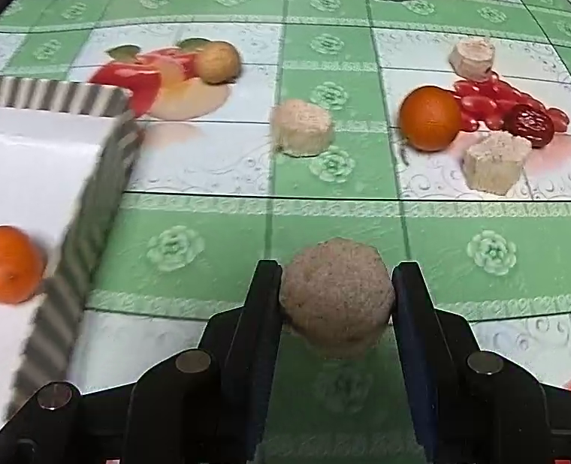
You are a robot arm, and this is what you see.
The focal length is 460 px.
- camera to the spot at (185, 206) distance pls
Answer in centimetres. A rough figure will do. Spell it out.
- twenty centimetres
- camera to the spot at (254, 286) distance pls
Answer in centimetres. A rough figure will do. Spell it out.
- eleven centimetres
- camera to the spot at (543, 311) distance pls
Answer in centimetres. A rough figure will do. Spell it out.
- seventeen centimetres
